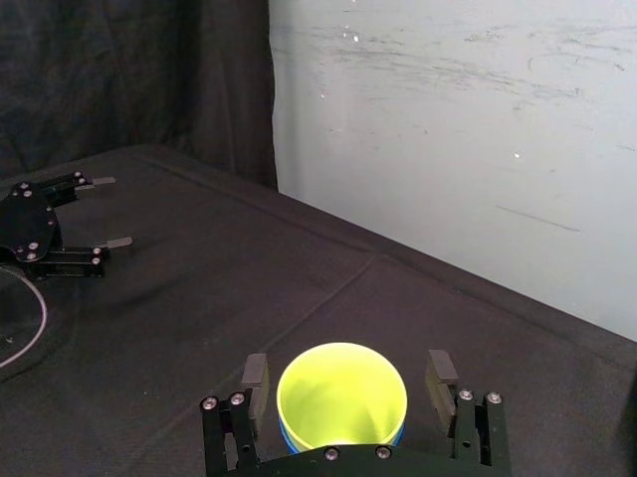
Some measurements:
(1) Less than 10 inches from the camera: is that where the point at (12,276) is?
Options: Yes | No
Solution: No
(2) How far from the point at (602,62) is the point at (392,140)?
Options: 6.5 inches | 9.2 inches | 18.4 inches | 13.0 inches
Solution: 13.0 inches
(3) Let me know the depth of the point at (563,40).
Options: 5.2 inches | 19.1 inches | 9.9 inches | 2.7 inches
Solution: 19.1 inches
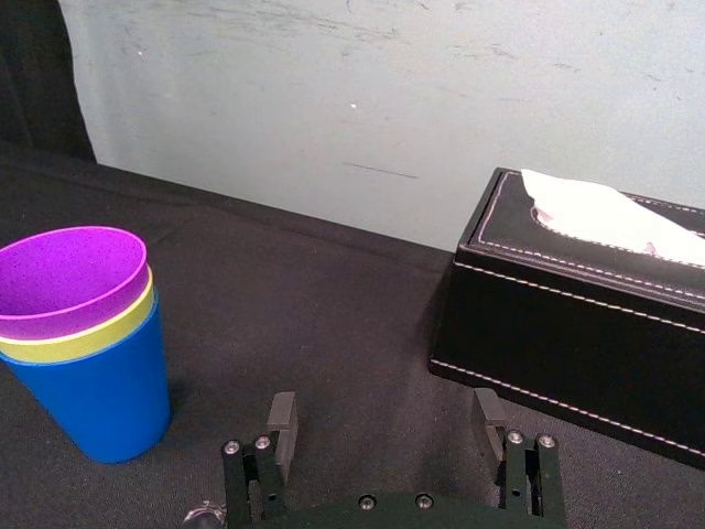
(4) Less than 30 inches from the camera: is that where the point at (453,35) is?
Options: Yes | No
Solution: Yes
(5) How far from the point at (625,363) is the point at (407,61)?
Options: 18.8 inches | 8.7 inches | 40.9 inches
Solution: 18.8 inches
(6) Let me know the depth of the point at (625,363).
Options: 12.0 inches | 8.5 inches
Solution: 8.5 inches
